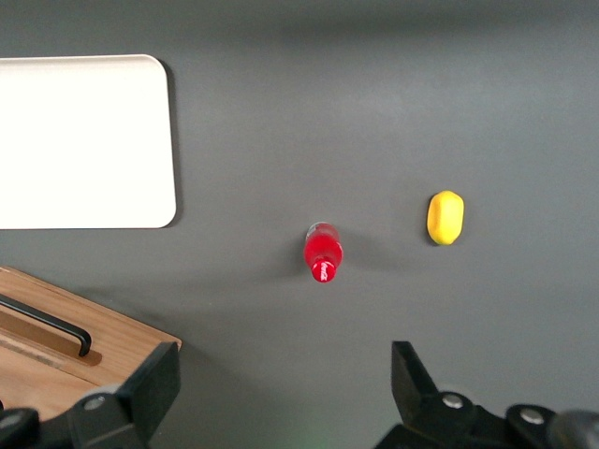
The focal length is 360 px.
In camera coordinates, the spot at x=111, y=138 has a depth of 22.0 in.
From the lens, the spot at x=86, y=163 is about 22.2 in away.
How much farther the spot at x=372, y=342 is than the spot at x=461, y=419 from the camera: 20.8 in.
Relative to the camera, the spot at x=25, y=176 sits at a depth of 22.4 in.
